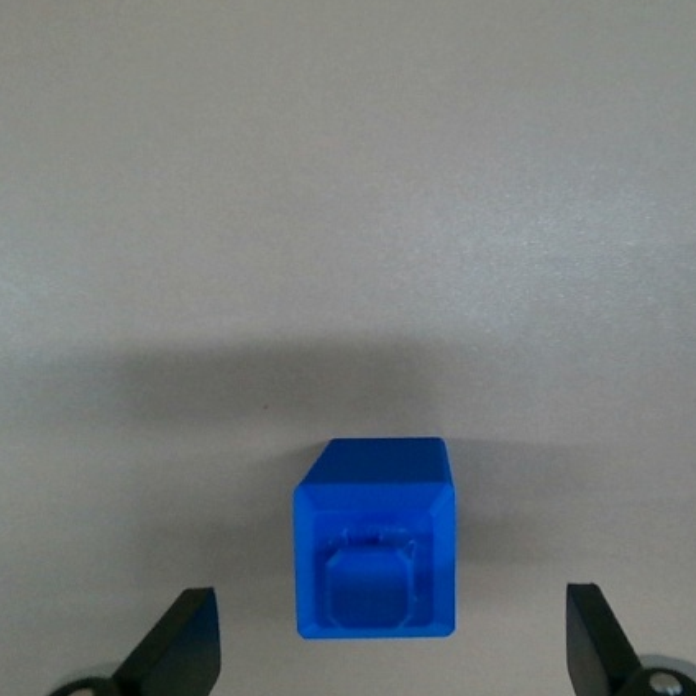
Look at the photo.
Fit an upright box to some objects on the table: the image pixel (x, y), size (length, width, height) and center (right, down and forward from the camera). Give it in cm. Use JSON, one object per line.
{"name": "blue plastic block", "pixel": [375, 519], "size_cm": [4.7, 4.5, 7.5], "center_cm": [1.1, 5.7, 20.9]}

